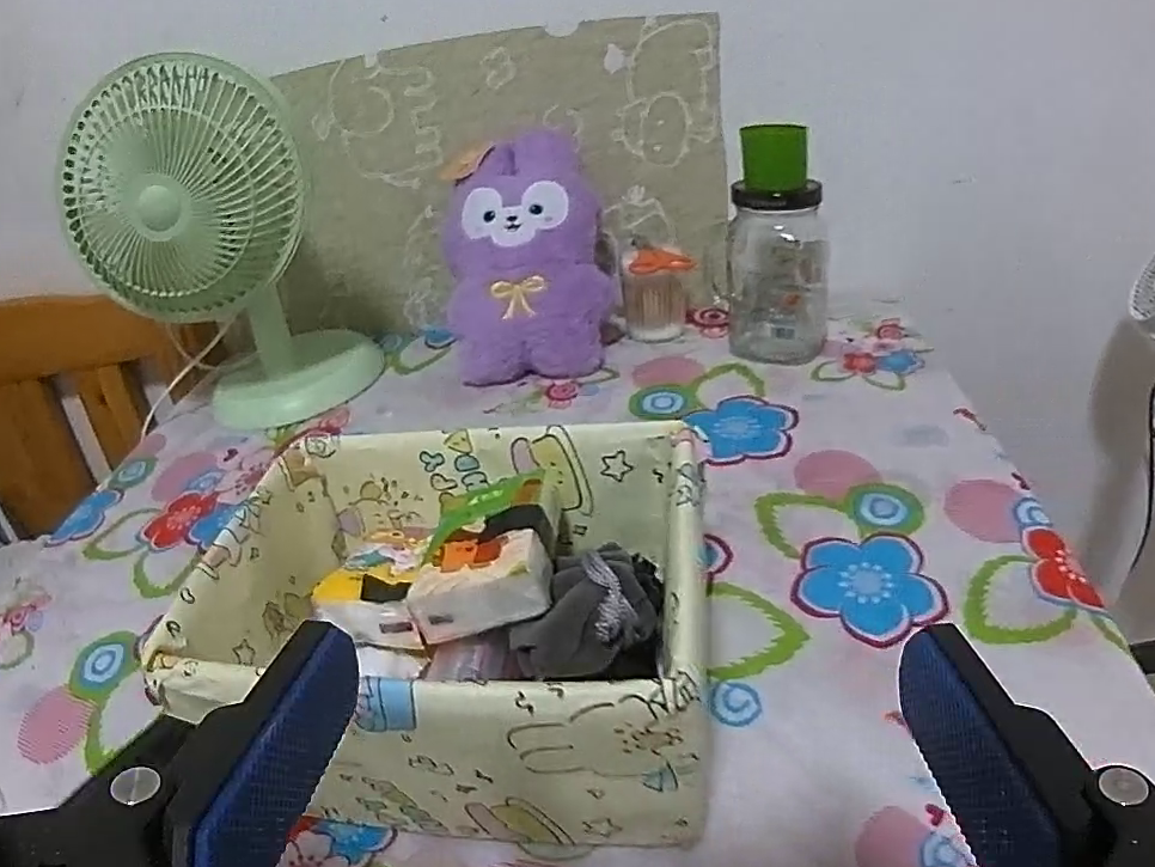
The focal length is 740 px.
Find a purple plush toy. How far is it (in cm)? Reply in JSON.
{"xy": [529, 304], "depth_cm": 56.9}
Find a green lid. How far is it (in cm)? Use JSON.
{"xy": [768, 147], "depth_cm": 50.7}
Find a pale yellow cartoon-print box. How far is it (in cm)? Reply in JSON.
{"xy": [603, 762], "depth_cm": 20.7}
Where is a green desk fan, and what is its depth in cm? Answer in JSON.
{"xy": [184, 184], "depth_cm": 42.8}
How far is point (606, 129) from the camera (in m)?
0.630
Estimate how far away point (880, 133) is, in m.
0.621
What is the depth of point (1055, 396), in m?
0.745
